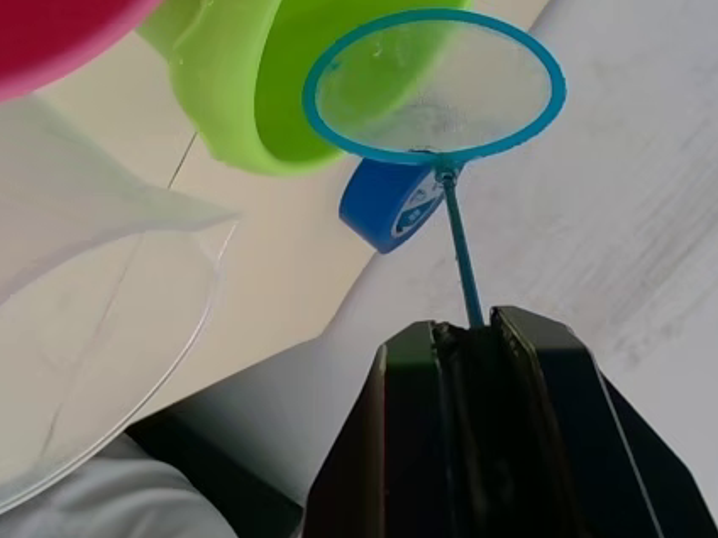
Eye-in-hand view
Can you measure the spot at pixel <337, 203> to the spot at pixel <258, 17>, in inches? The distance is about 14.4 in.
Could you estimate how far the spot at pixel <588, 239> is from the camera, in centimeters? Approximately 66.4 cm.
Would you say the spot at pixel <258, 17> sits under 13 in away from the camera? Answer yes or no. Yes
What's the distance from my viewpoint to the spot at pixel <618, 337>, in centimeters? Somewhere near 66.4 cm.
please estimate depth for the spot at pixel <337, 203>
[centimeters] About 52.9 cm.
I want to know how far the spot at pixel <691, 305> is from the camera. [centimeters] Roughly 62.6 cm from the viewpoint.
